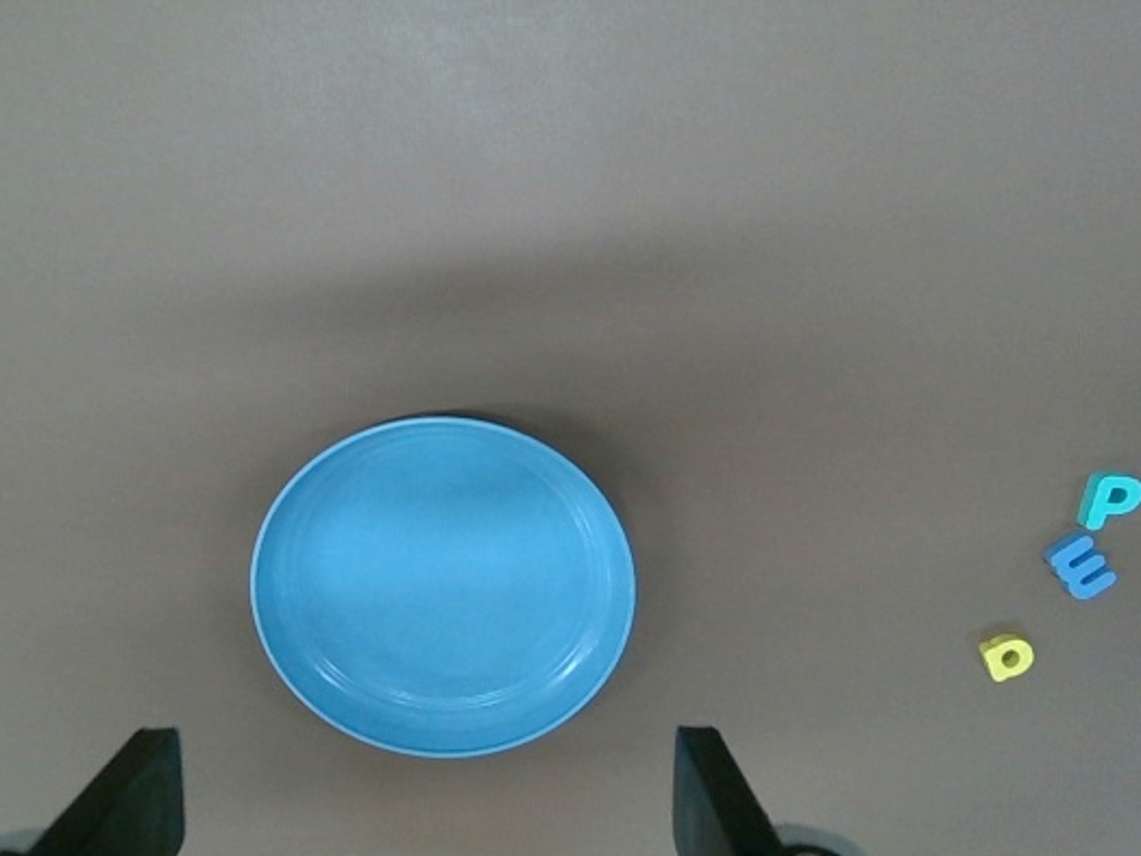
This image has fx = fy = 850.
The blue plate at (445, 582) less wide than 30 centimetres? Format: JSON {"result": true}
